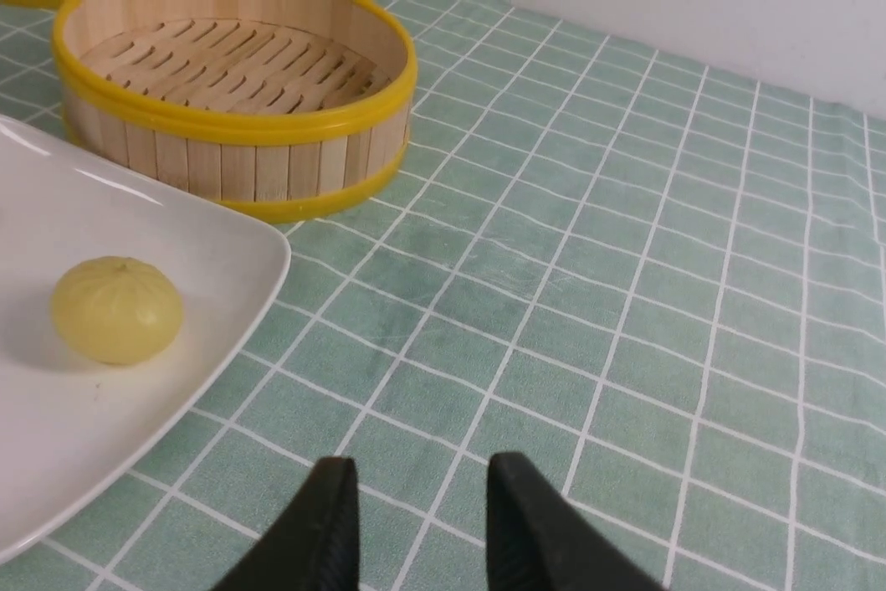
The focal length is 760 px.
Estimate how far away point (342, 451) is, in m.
0.334
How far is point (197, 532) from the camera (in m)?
0.297
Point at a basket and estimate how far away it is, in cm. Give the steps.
Pixel: (235, 95)
Opposite edges: (63, 111), (409, 111)
Span in pixels = 409 − 63 = 346 px
True span ≈ 20.5 cm
Depth = focal length × true span / span in pixels = 760 × 20.5 / 346 = 45.0 cm
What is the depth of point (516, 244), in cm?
46.6
